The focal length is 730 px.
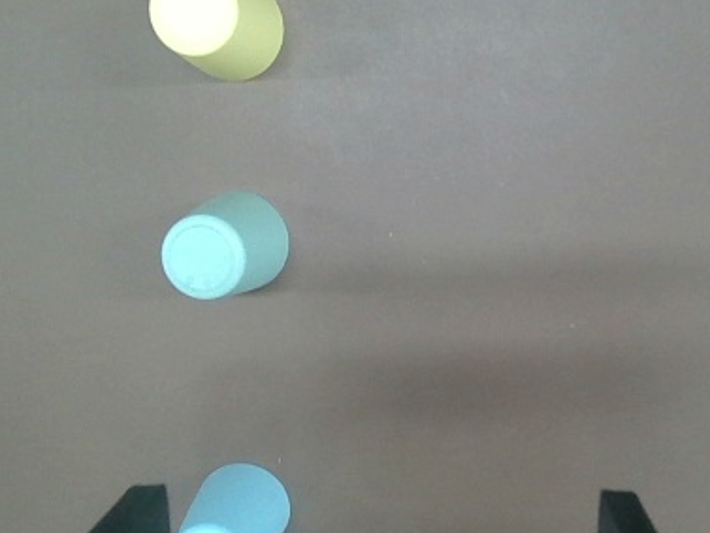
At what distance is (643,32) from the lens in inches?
19.65

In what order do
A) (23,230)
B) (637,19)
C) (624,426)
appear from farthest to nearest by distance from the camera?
(23,230) > (624,426) > (637,19)

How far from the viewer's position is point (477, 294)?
550mm

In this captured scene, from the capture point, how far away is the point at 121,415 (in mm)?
610

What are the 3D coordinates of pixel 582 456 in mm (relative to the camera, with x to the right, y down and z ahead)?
(179, 149, 560)

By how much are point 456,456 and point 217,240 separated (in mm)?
254

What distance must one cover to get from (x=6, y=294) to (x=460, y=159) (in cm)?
37.1

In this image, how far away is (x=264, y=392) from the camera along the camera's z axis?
58.9cm

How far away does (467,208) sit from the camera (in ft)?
1.772

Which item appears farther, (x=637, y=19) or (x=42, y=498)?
(x=42, y=498)

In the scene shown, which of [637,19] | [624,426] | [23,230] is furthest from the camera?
[23,230]

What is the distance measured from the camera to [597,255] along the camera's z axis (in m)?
0.531

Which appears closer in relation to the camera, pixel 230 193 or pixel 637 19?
pixel 637 19

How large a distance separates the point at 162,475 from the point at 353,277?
0.227 metres

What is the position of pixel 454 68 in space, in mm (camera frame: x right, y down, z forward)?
(73, -145, 524)

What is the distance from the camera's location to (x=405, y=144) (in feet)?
1.769

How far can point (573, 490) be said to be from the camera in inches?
22.25

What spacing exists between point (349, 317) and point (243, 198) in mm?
120

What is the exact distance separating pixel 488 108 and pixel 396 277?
0.145 m

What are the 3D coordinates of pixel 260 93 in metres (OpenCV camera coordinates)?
(-0.069, -0.129, 0.549)

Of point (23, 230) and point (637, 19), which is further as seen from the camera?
point (23, 230)

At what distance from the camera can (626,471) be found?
1.826 feet

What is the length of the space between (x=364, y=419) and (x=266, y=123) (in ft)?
0.788
